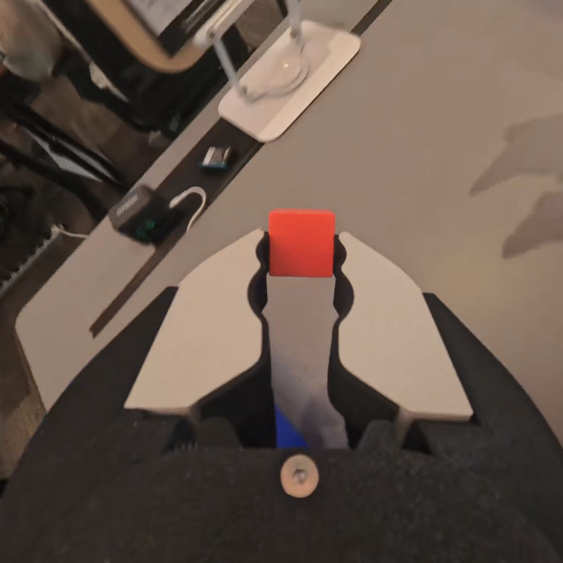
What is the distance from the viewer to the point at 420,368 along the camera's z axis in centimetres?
7.1

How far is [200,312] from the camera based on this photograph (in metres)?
0.087

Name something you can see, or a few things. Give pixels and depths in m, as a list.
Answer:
- grey table [496,127]: 0.343 m

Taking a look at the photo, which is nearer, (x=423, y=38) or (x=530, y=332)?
(x=530, y=332)

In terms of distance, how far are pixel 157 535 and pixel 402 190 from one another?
39.1 cm

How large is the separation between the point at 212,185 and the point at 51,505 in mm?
491

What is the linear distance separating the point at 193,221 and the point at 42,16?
95.4 cm

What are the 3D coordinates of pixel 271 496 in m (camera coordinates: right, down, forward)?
(-0.001, 0.032, 0.050)

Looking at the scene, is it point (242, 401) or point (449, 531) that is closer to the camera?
point (449, 531)

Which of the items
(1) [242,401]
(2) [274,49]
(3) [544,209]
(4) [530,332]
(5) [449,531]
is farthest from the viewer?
(2) [274,49]

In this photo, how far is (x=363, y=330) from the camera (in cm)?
8.1

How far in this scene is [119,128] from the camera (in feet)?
6.688

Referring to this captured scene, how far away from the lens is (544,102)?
12.93 inches

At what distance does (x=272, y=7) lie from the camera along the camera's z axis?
71.30 inches

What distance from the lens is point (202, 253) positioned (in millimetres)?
467

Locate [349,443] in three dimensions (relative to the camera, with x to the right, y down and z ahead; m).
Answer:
(0.069, 0.157, 0.318)

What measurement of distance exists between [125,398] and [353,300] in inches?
2.34

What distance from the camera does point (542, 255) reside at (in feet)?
0.954
